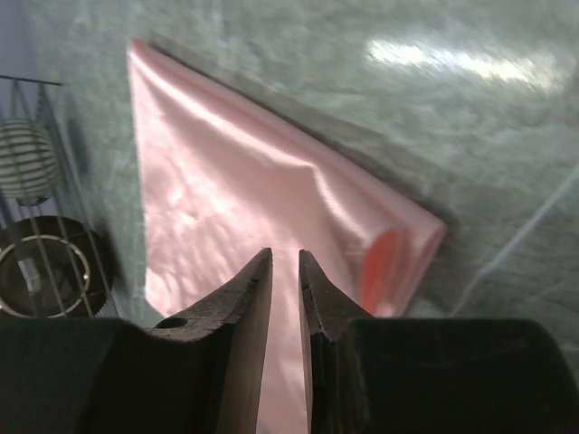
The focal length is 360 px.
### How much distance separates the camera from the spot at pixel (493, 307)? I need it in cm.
12 cm.

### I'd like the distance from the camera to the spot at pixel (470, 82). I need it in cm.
11 cm.

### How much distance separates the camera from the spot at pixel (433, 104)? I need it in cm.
12 cm.

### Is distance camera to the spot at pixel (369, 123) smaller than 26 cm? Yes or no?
Yes.

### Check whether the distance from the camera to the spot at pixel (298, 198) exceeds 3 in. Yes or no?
Yes.

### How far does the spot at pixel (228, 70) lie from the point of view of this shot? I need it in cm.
19 cm.

